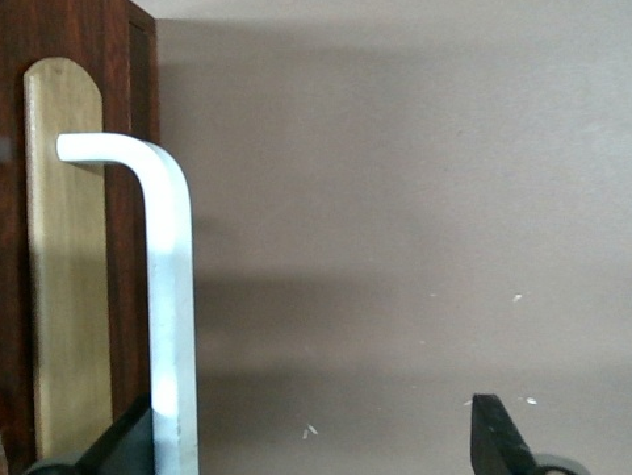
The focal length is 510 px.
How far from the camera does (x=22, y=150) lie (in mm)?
142

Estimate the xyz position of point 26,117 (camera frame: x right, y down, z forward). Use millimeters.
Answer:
(-78, -32, 142)

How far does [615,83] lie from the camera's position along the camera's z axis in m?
0.244

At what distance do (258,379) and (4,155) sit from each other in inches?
7.60

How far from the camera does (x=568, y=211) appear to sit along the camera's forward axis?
0.828 ft

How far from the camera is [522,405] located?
26.2 centimetres

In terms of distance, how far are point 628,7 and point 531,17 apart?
0.155 ft

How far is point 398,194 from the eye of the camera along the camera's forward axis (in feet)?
0.891

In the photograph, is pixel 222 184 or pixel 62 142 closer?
pixel 62 142

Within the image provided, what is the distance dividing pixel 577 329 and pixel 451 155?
0.111 meters

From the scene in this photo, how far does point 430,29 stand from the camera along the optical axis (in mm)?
264

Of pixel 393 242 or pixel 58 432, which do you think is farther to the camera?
pixel 393 242

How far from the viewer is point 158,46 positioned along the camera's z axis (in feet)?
0.980

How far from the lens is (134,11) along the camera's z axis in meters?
0.279

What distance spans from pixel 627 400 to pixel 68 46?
0.945ft

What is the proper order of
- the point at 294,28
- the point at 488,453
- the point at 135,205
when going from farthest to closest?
the point at 294,28 > the point at 135,205 > the point at 488,453

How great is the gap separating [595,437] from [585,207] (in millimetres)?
120

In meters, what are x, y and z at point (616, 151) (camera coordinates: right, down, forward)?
(0.152, -0.043, 0.246)

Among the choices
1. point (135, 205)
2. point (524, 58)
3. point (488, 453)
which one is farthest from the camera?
point (524, 58)

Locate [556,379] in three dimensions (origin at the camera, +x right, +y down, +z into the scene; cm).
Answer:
(12.5, 7.4, 25.7)

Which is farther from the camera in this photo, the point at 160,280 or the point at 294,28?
the point at 294,28

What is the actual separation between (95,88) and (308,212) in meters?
0.142

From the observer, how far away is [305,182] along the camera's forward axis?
283mm
